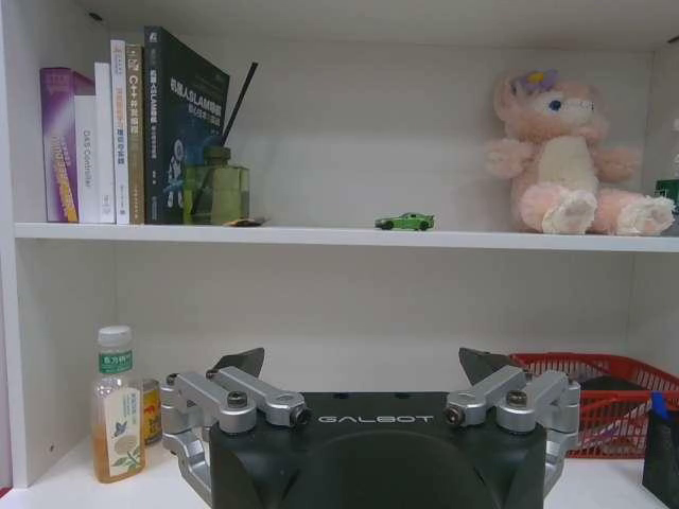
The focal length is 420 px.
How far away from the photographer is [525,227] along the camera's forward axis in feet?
2.120

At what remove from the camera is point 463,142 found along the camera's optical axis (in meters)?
0.747

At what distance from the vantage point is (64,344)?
0.610m

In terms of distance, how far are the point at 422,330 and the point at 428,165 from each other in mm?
301

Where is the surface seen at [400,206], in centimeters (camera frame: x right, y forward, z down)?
(10.9, 75.5, -9.7)

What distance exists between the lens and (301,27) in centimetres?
67.1

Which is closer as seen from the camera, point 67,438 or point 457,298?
point 67,438

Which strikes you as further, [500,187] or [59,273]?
[500,187]

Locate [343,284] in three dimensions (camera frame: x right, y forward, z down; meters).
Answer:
(0.005, 0.766, 0.045)

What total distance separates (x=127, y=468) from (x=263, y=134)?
1.824 feet

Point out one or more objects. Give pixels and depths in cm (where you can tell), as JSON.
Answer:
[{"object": "pink teddy bear", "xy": [568, 160], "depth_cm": 63.4}, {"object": "tiny green toy car", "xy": [403, 221], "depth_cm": 57.6}, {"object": "red mesh basket", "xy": [606, 398]}, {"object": "green glass diffuser", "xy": [215, 188]}]

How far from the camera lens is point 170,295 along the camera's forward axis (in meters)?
0.760

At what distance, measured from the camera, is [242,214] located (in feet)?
2.065

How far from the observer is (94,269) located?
689 mm

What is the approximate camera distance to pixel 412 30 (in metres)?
0.673

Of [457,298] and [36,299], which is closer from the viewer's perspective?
[36,299]

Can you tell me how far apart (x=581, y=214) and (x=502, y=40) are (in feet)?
1.137

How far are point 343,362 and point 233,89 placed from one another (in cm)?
52.7
